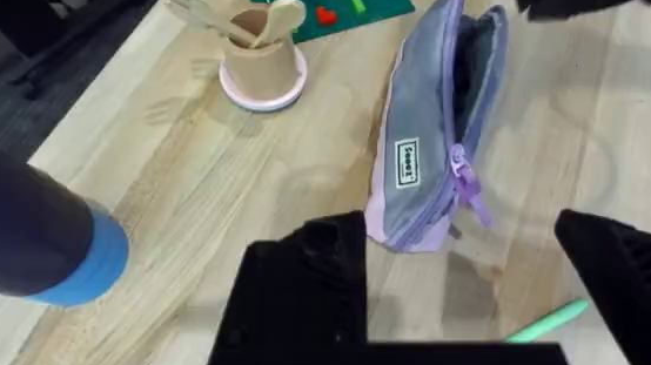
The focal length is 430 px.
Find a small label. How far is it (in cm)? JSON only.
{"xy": [405, 147], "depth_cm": 32.9}
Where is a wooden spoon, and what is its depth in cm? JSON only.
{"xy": [286, 19], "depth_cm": 30.9}
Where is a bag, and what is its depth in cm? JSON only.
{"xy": [447, 74], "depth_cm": 31.0}
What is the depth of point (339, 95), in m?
0.413
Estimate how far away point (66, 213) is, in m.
0.261
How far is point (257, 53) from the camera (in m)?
0.337
